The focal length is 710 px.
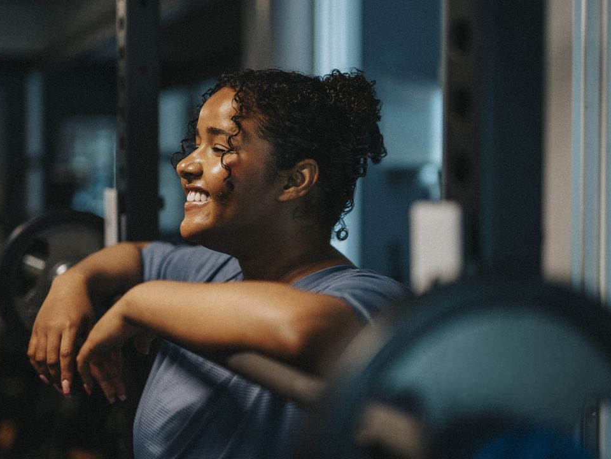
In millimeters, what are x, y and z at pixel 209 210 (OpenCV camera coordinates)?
(-132, -27, 969)

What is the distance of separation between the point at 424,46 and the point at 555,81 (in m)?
1.62

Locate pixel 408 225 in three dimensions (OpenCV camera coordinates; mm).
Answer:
(367, -12, 2546)

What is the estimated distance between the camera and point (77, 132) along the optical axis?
17.1 feet

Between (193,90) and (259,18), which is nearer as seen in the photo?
(259,18)

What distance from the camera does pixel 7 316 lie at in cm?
132

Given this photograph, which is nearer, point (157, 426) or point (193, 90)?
point (157, 426)

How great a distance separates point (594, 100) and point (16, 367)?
3897 millimetres

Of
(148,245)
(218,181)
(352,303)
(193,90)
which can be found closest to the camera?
(352,303)

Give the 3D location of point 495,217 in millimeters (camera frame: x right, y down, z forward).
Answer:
(154, -10, 586)

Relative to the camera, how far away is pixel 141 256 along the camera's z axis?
1268 millimetres

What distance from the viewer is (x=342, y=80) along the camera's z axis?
3.57 ft

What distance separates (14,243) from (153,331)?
68 centimetres

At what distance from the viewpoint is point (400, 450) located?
1.48 feet

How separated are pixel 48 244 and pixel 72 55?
3652mm

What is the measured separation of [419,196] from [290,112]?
5.73 ft

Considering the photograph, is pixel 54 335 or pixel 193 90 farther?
pixel 193 90

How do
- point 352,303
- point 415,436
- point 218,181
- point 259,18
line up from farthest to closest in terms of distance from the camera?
point 259,18 → point 218,181 → point 352,303 → point 415,436

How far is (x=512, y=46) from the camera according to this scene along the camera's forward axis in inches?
23.1

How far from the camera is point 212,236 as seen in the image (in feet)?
3.23

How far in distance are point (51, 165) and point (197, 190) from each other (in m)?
4.39

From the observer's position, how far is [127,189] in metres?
1.32

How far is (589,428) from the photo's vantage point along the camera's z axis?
43.5 inches
